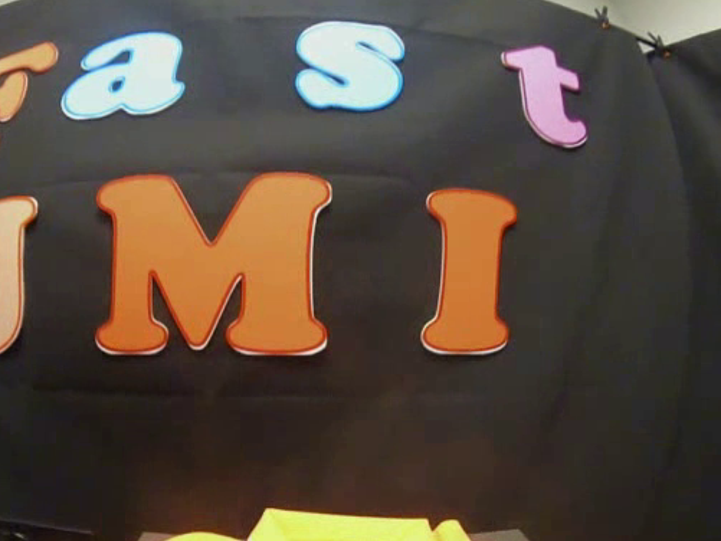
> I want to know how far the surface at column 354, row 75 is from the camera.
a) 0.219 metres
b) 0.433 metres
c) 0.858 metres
c
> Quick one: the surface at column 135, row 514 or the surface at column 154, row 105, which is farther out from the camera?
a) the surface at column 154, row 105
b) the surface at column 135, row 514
a
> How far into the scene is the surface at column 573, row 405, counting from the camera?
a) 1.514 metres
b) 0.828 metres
b
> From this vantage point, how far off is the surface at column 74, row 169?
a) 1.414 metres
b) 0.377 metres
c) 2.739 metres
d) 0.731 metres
d
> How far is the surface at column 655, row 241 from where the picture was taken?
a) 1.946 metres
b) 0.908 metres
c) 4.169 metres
b
